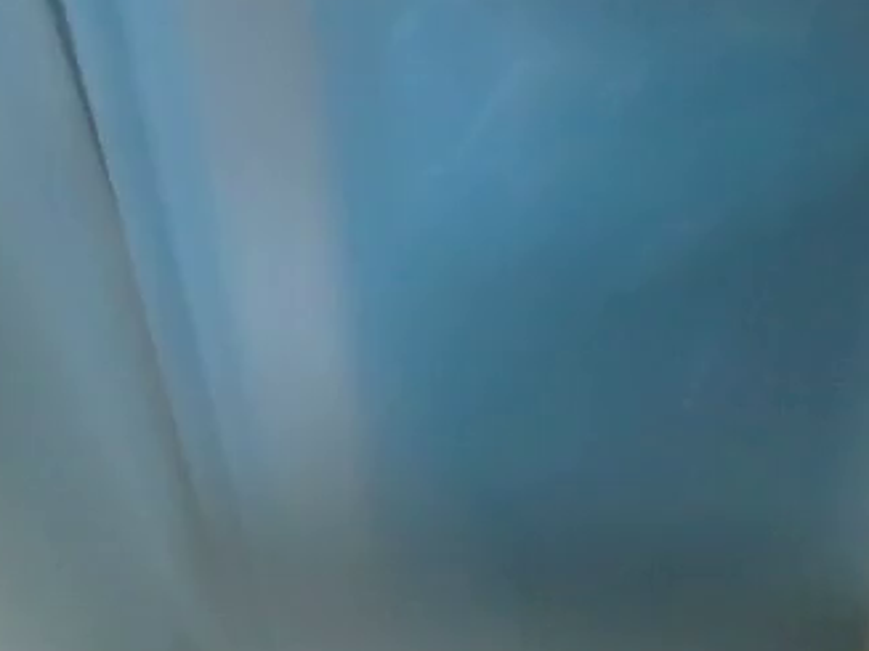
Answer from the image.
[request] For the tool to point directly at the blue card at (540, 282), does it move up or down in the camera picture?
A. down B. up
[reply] B
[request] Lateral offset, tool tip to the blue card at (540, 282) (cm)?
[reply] right: 0.2cm
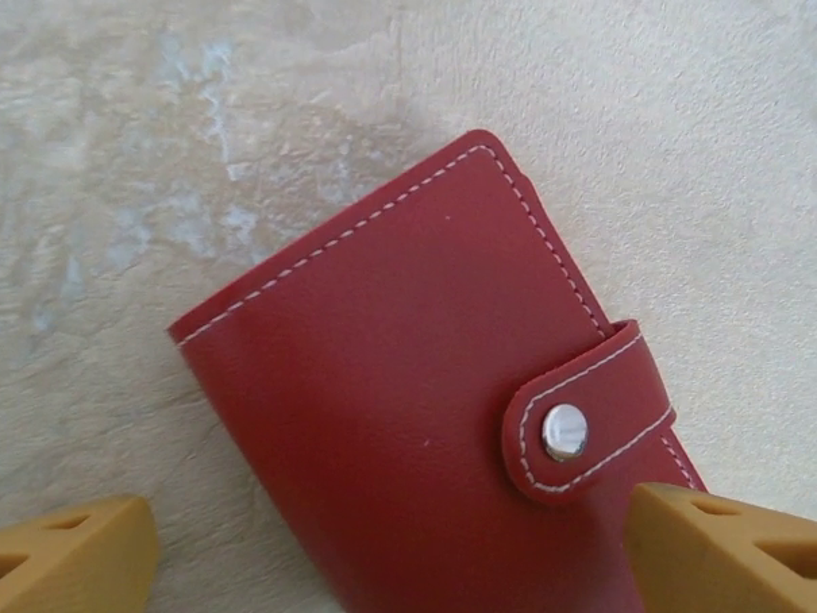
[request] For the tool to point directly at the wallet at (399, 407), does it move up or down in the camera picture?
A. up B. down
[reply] A
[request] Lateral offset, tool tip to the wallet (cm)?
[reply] right: 0.2cm
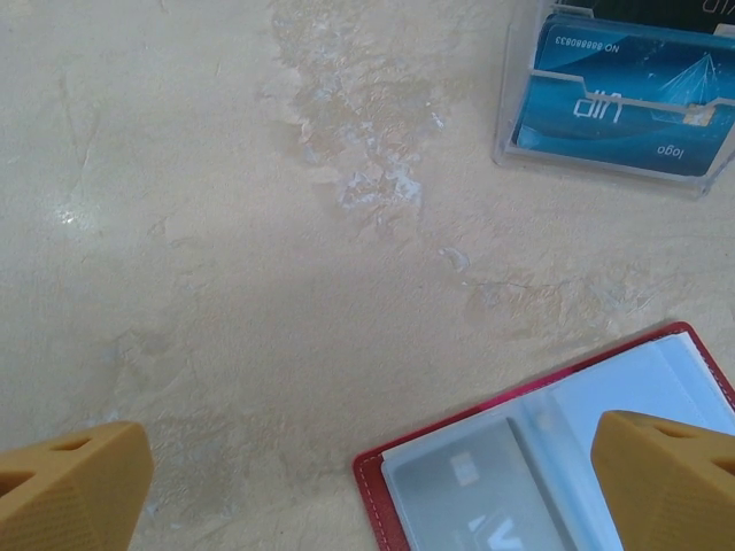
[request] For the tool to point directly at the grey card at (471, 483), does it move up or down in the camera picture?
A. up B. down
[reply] B
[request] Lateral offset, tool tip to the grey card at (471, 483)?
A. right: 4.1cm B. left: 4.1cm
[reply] A
